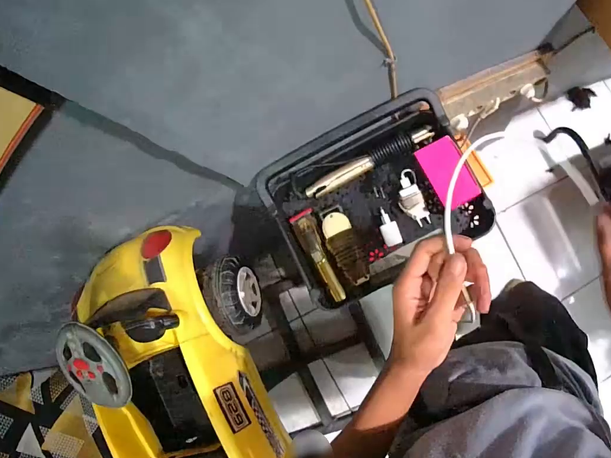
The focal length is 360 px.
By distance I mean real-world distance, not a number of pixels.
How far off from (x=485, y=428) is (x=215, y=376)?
418 mm

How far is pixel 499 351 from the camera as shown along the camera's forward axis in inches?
14.22

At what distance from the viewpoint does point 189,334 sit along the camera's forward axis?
545 mm

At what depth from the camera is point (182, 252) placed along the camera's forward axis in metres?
0.617

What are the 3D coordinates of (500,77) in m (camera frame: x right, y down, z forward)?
(0.377, -0.320, 0.617)

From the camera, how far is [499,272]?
1142mm

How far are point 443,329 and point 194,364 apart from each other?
15.92 inches

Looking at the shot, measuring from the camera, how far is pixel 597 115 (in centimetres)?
104.9

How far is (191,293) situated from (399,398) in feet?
1.313

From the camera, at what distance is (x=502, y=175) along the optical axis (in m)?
1.162

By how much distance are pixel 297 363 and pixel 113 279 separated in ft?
2.734

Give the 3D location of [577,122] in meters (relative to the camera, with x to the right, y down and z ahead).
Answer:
(1.023, -0.444, 1.080)

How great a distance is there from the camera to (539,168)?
1121 millimetres

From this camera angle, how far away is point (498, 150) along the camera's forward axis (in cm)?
116.9

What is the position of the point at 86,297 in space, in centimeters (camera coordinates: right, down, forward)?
(-47.0, 12.8, 65.0)

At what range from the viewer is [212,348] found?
22.18 inches

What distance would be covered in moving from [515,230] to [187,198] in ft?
3.533
